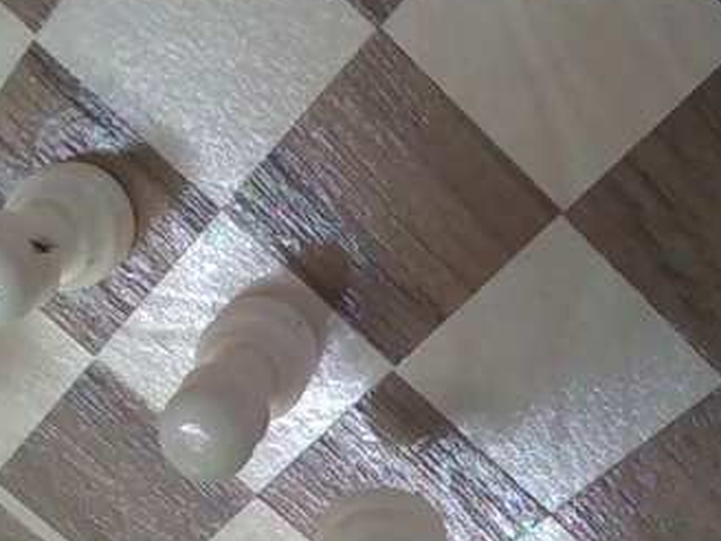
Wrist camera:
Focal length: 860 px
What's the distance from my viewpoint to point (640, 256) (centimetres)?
It's 10.4cm away.
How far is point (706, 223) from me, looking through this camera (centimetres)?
I'd estimate 10.2cm.
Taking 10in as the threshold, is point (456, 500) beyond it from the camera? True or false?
false
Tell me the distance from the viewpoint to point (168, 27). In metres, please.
About 0.106m from the camera.
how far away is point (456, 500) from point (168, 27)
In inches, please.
Straight line: 2.9in.
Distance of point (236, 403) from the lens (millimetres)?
Its depth is about 93mm.
